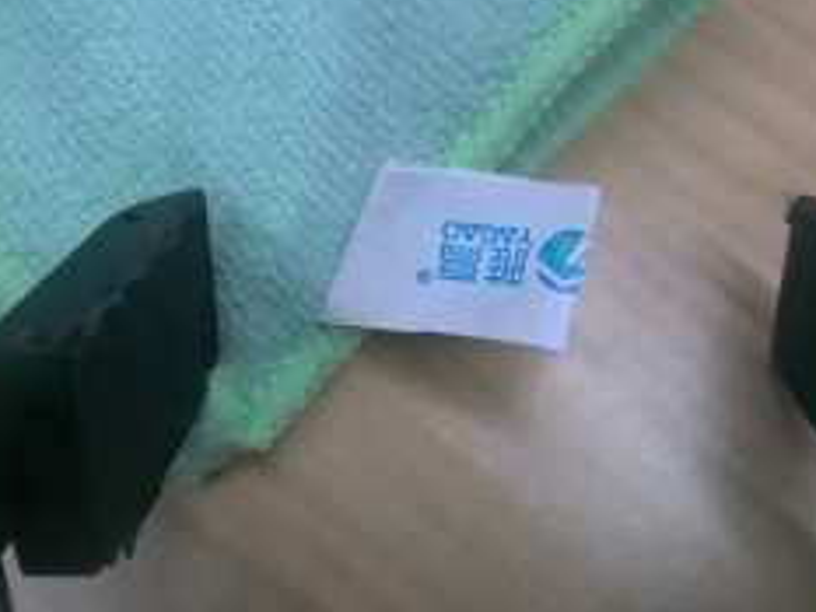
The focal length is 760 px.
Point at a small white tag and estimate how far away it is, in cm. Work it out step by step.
Position in the image: (471, 243)
Edge pixels: (351, 241), (583, 270)
Apparent size = sqrt((583 - 351)^2 + (270 - 241)^2) = 234 px
Actual size ≈ 2.7 cm
Distance from the camera = focal length * actual size / apparent size = 760 * 2.7 / 234 = 8.8 cm
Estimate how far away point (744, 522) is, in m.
0.094
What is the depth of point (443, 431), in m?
0.100
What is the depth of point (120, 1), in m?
0.104
